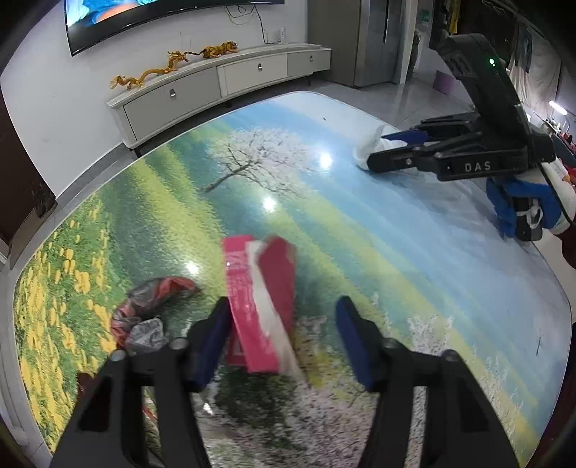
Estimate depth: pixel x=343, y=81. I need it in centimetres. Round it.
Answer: I'd say 160 centimetres.
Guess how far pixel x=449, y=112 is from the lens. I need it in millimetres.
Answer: Somewhere near 1604 millimetres.
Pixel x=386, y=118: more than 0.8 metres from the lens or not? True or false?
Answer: true
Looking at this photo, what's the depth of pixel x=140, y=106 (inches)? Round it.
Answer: It's about 31 inches away.
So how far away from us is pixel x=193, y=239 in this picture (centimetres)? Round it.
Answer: Somewhere near 15 centimetres.
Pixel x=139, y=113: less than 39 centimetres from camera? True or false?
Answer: false
